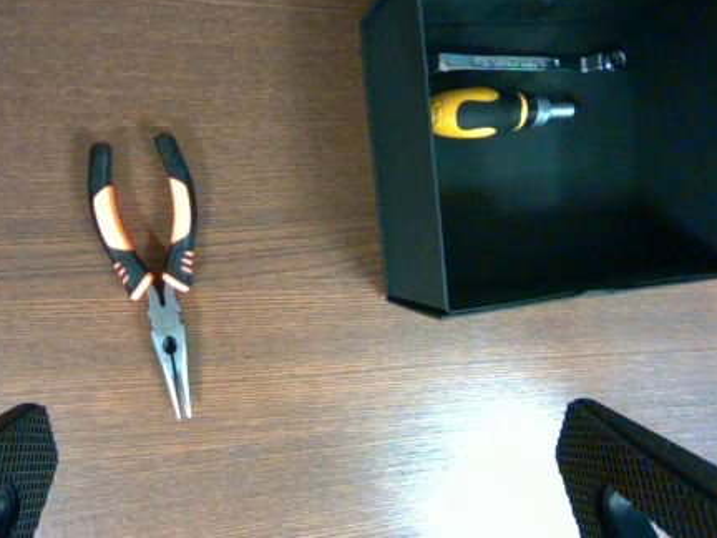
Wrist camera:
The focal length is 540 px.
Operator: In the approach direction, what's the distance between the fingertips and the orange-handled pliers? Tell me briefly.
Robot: Along the gripper's pointing direction, the orange-handled pliers lies ahead of the fingertips by 18.9cm.
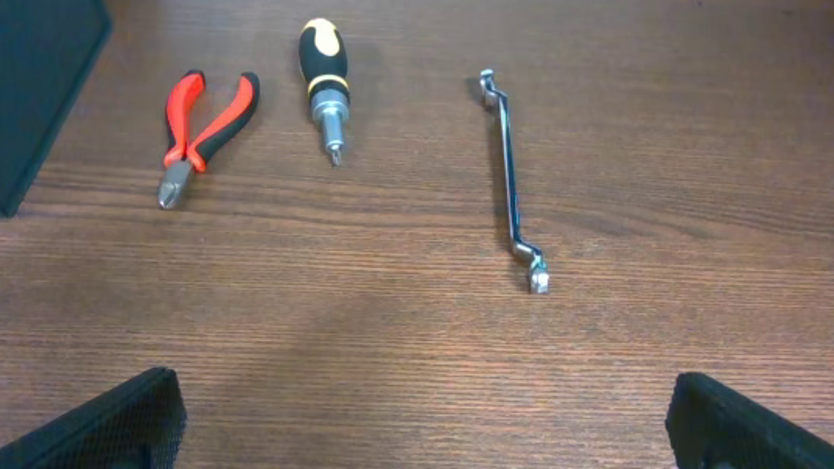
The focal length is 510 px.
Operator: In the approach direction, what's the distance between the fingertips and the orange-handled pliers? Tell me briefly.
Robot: Along the gripper's pointing direction, the orange-handled pliers lies ahead of the fingertips by 19.0cm.
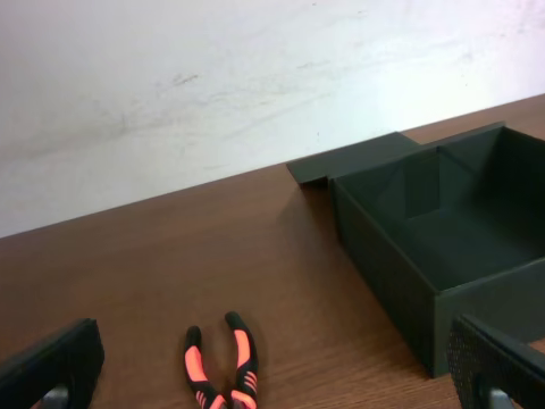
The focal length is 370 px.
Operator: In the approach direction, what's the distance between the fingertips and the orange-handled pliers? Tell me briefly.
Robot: Along the gripper's pointing direction, the orange-handled pliers lies ahead of the fingertips by 10.3cm.
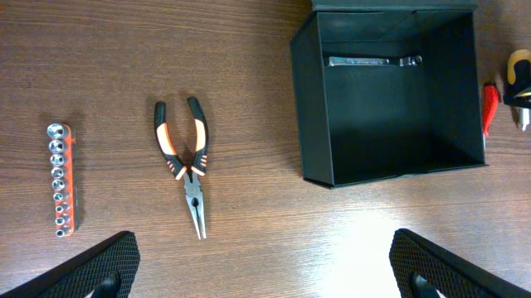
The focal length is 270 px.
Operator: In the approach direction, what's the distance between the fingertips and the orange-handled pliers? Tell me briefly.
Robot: Along the gripper's pointing direction, the orange-handled pliers lies ahead of the fingertips by 18.9cm.
